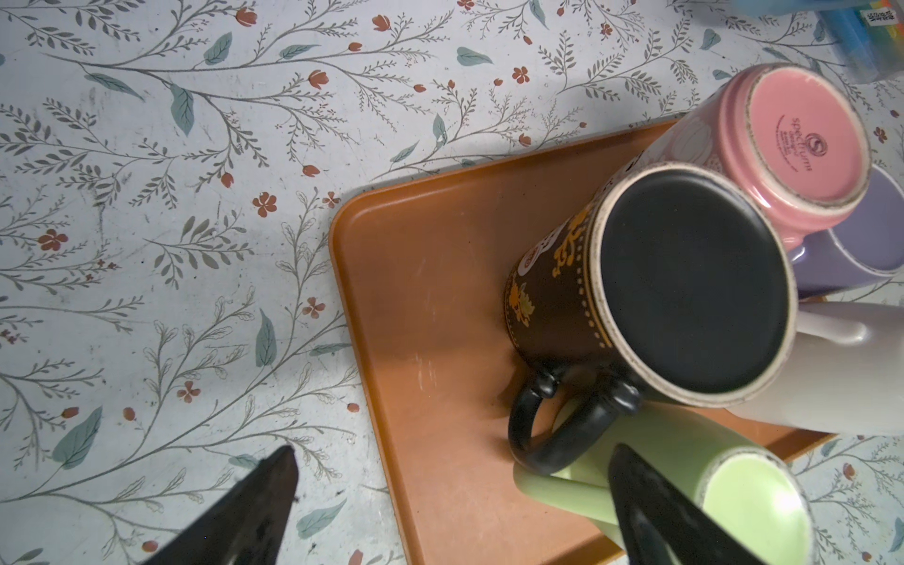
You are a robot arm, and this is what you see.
Q1. Of the pink mug located at (777, 132) and the orange tray located at (428, 240), which one is farther from the gripper's fingertips?
A1. the pink mug

Q2. moving the gripper right: does that increase its distance from the black mug located at (654, 293)? (Y/N)
A2. N

Q3. Pretend the robot grabs the orange tray located at (428, 240) and brings it to the yellow-green mug located at (726, 473). Does the gripper carry it left or right in the frame?
A3. right

Q4. The black mug located at (654, 293) doesn't move, so does the orange tray located at (428, 240) have to travel farther from the camera or closer to the camera to get to it?
A4. closer

Q5. Is the orange tray located at (428, 240) at a smaller or larger distance from the camera than the yellow-green mug located at (726, 473)? Say closer or farther.
A5. farther

